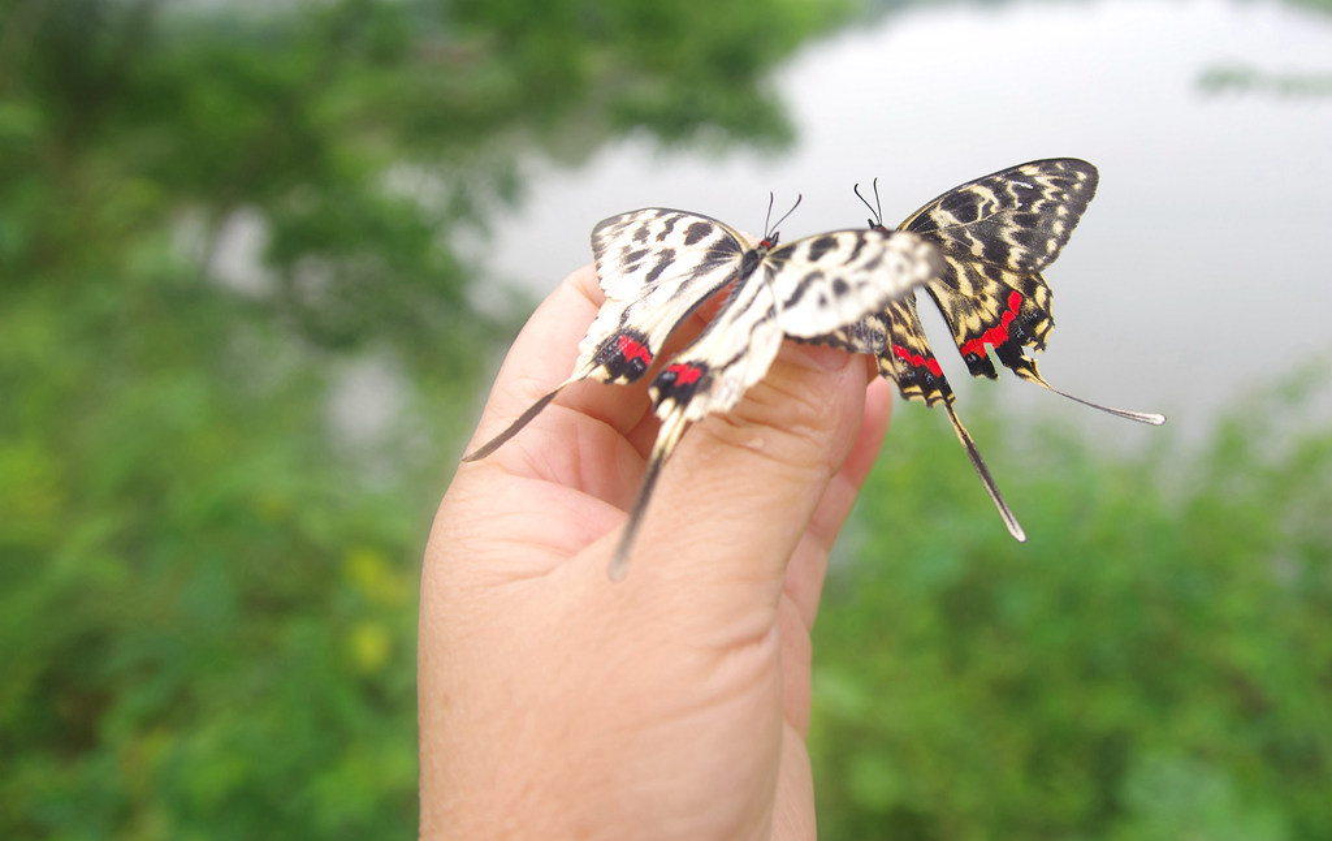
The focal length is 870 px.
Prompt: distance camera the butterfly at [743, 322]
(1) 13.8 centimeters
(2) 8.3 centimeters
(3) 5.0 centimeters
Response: 1

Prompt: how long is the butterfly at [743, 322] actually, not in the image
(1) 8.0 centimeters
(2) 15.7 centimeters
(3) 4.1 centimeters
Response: 1

